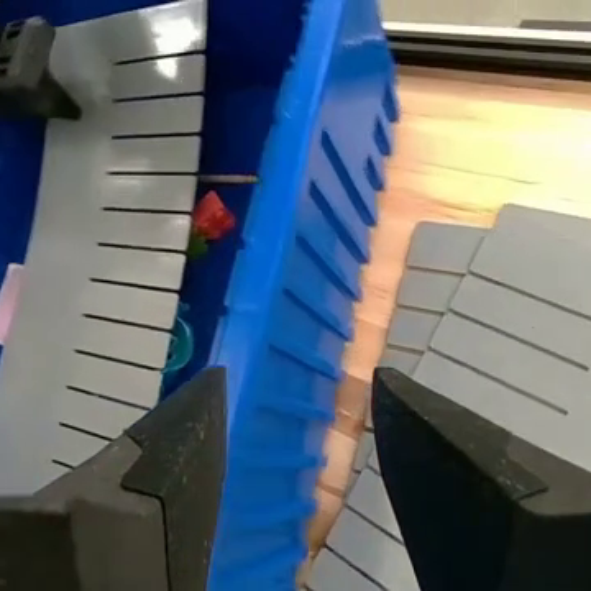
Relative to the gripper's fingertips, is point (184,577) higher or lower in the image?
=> Lower
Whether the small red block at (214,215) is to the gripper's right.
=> No
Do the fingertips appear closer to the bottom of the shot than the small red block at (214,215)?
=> Yes
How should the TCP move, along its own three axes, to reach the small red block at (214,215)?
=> 42 mm to the left; 34 mm down; 330 mm forward
